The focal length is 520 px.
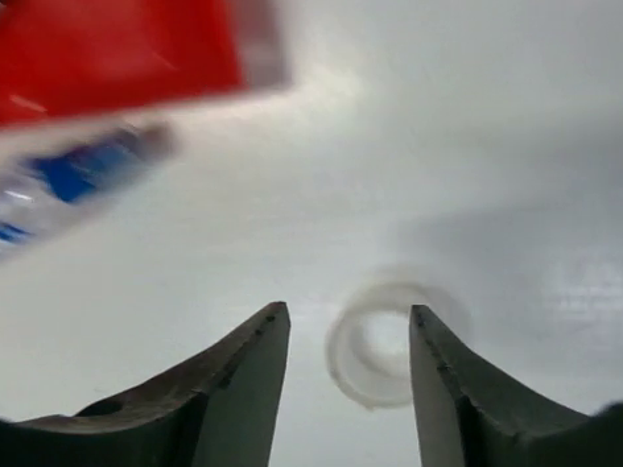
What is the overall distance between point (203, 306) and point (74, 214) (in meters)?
0.072

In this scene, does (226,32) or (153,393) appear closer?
(153,393)

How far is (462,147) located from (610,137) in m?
0.055

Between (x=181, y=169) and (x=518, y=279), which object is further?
(x=181, y=169)

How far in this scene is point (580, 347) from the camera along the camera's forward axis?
0.210m

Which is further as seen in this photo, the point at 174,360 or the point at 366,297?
the point at 174,360

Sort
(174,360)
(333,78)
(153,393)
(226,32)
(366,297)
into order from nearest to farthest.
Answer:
(153,393), (226,32), (333,78), (366,297), (174,360)

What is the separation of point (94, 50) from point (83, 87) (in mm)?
17

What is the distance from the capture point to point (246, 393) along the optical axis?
0.100 metres

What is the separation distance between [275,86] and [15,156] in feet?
0.444

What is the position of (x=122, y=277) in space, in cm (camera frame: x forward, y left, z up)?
(26.5, 9.2, -2.2)

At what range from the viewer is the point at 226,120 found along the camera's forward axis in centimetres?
22.6

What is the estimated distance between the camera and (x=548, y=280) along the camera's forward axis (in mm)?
206

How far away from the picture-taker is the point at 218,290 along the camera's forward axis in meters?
0.251

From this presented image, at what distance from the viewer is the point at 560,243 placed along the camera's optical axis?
0.200 metres

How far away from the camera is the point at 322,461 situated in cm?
26.4

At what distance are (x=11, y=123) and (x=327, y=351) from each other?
6.94 inches

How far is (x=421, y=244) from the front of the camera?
0.217m

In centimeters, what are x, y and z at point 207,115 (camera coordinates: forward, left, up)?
(22.8, 4.4, 5.0)

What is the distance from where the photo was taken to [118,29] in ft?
0.742

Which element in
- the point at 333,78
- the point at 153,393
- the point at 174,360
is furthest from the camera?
the point at 174,360

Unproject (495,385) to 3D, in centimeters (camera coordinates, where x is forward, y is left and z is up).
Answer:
(8.3, -3.1, -2.6)
